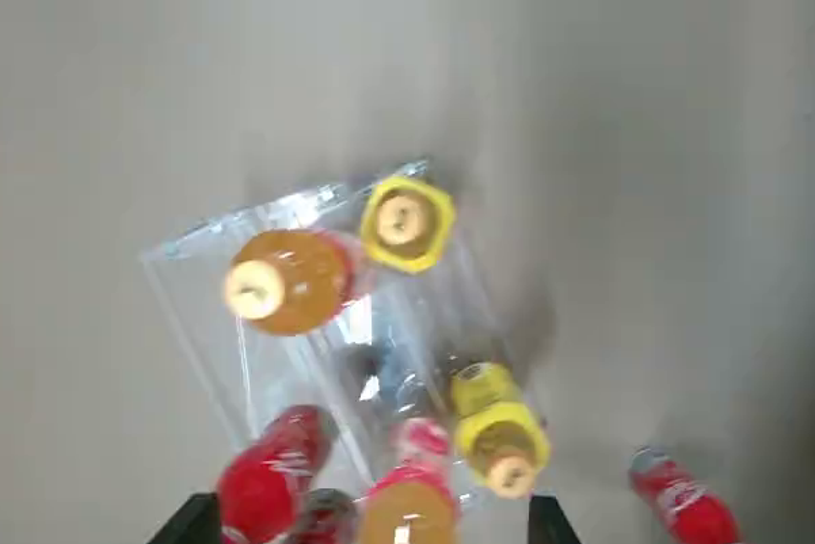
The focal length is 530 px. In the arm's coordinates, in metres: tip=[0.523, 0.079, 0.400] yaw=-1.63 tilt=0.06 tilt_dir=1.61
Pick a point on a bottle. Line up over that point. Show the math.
Bottle: pixel (692, 512)
Going straight down, the gripper lands at: (427, 330)
Error right in the picture ~ 0.231 m
Error up in the picture ~ -0.141 m
Picture right, in the arm's axes = (cos(yaw), sin(yaw)) = (cos(-1.63), sin(-1.63)) = (-0.059, -0.998)
Picture up, in the arm's axes = (-sin(yaw), cos(yaw)) = (0.998, -0.059)
Move = error right * picture right + error up * picture up = 0.231 * (-0.059, -0.998) + (-0.141) * (0.998, -0.059) = (-0.154, -0.222) m
New position = tip + move = (0.523, 0.079) + (-0.154, -0.222) = (0.369, -0.143) m
Distance to move = sqrt((-0.154)**2 + (-0.222)**2) = 0.270 m
Already lined up (within 0.02 m)? 0.270 >= 0.02, so no
